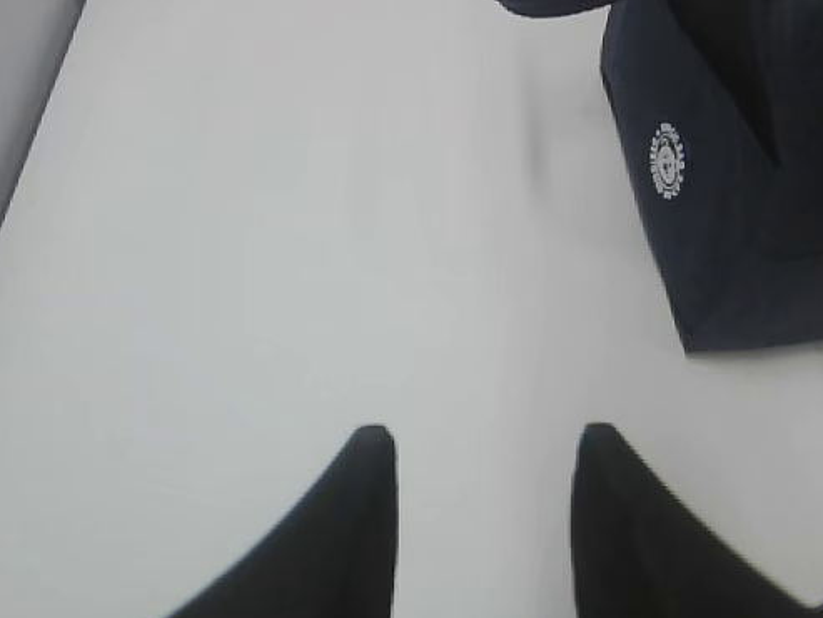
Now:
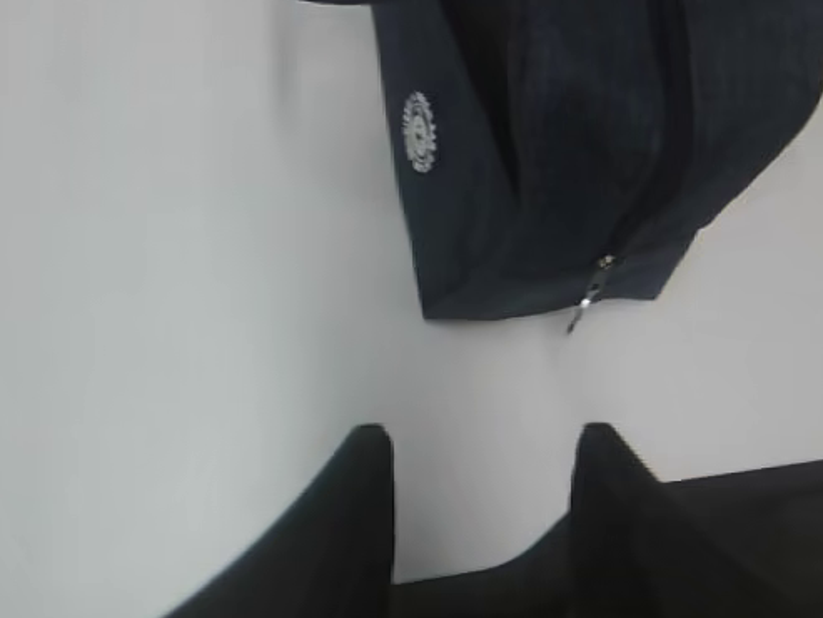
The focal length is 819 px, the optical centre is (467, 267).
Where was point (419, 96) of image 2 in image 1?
[665, 126]
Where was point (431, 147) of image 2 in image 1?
[679, 168]
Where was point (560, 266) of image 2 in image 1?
out of view
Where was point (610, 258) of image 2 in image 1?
out of view
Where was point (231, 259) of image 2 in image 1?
[493, 310]
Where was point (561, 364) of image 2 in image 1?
out of view
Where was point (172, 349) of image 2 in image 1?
[442, 387]
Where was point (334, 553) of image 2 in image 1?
on the gripper
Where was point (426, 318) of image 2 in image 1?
[687, 354]
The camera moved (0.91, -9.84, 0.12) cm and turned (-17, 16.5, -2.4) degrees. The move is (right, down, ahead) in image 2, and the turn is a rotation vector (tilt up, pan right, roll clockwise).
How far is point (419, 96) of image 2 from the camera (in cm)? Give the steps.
Same point in image 1: (665, 126)
Lens distortion: small
Corrected for the turn = (665, 126) rotated by (17, -16.5, 2.4) degrees = (443, -135)
Disparity in y = -135 − 96 = -231 px
Pixels from centre = -135 − 267 = -402 px
Depth = (focal length × move down − pixels from centre × move ahead) / disparity = (819 × (-9.84) − (-402) × 0.12) / (-231) = (-8058.96 − (-48.24)) / (-231) = -8010.72 / (-231) = 34.7 cm
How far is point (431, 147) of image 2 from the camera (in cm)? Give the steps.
Same point in image 1: (679, 168)
Lens distortion: small
Corrected for the turn = (679, 168) rotated by (17, -16.5, 2.4) degrees = (454, -84)
Disparity in y = -84 − 147 = -231 px
Pixels from centre = -84 − 267 = -351 px
Depth = (focal length × move down − pixels from centre × move ahead) / disparity = (819 × (-9.84) − (-351) × 0.12) / (-231) = (-8058.96 − (-42.12)) / (-231) = -8016.84 / (-231) = 34.7 cm
